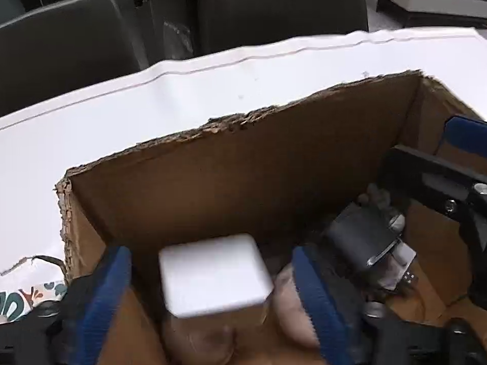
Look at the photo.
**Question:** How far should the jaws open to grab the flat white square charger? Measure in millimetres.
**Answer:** 61 mm

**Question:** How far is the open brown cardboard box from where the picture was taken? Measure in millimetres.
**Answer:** 165 mm

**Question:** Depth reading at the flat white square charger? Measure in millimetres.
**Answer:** 164 mm

